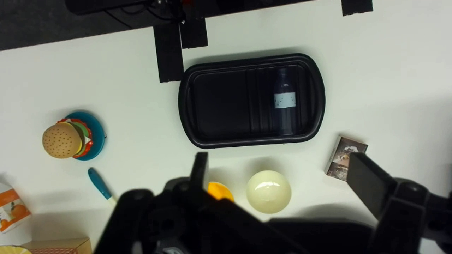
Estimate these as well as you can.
Can you work out the 3D position of the dark bottle relative to the camera? Please use x right, y down, z forward and give the numbers in cm.
[9.8, -4.6, 44.1]
